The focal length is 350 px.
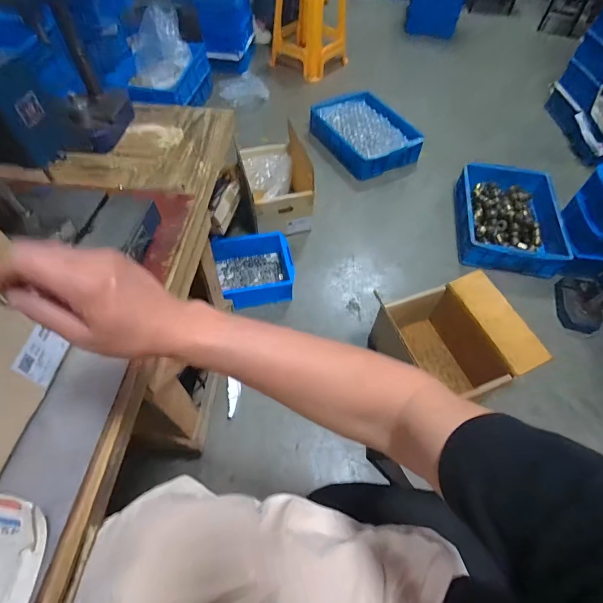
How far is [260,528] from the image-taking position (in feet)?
1.195

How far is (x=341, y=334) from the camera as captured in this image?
1.230 metres

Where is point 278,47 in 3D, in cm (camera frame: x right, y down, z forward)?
(-13.3, -149.7, 209.1)

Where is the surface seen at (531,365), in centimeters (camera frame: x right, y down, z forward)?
(60.5, 16.9, 93.0)

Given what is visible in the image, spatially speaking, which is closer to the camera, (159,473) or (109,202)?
(109,202)

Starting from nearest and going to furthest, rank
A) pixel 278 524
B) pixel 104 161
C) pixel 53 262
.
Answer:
pixel 53 262 < pixel 278 524 < pixel 104 161

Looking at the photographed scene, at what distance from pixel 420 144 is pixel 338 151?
382 millimetres

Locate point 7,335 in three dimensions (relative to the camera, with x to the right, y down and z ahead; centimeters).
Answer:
(-32.4, 3.8, 39.1)

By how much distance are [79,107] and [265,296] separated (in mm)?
684

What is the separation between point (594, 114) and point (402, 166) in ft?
2.970

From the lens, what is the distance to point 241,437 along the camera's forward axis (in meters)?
1.003

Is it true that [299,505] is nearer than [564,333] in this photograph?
Yes

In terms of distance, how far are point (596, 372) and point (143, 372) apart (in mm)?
1345

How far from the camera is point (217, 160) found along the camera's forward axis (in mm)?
789

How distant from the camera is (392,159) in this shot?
61.25 inches

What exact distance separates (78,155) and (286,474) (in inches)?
35.91

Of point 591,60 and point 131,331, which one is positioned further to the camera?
point 591,60

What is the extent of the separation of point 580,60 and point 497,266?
4.685 ft

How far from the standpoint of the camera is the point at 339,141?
162.0 cm

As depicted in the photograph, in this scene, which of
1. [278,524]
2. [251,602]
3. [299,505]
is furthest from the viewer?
[299,505]

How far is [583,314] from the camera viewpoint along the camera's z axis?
1238mm

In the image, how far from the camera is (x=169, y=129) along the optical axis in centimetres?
81.4

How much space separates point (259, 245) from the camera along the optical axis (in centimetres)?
135.1
